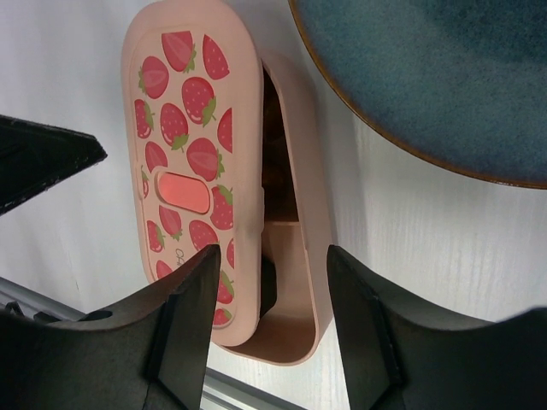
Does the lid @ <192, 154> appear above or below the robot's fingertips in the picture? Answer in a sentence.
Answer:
In the picture, the lid @ <192, 154> is above the robot's fingertips.
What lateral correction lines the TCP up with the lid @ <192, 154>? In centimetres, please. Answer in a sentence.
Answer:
The side-to-side move that centers the gripper on the lid @ <192, 154> is 4.2 centimetres left.
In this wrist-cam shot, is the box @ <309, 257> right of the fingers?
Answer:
Yes
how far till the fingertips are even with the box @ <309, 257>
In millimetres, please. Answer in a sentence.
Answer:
Only counting the approach direction, the box @ <309, 257> is forward of the fingertip plane by 9 millimetres.
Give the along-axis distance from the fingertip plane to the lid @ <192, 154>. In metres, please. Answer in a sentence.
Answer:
The axial distance from the jaws to the lid @ <192, 154> is 0.052 metres.
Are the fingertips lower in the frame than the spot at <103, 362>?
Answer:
No.
